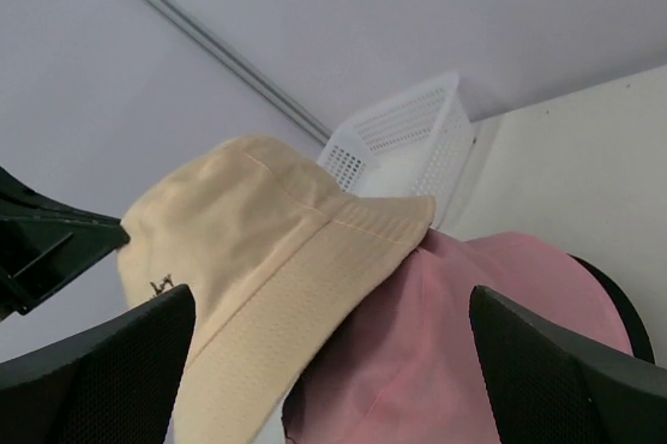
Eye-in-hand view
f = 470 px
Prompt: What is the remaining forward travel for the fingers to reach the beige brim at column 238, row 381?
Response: 0.4 inches

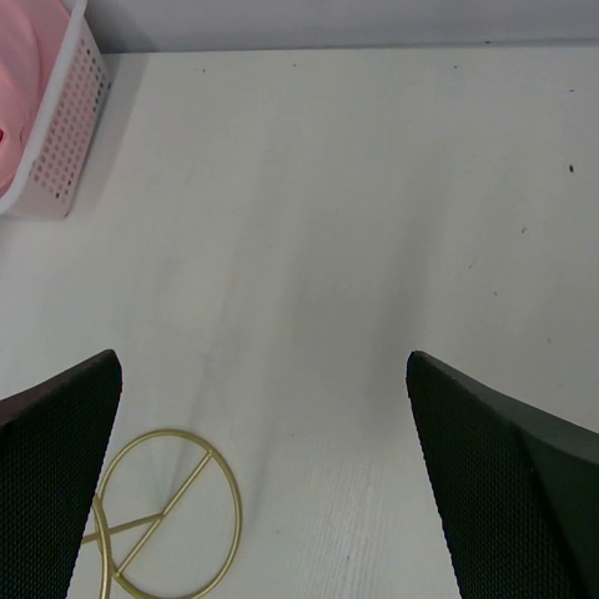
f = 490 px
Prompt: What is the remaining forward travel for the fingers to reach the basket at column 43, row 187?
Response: 12.4 inches

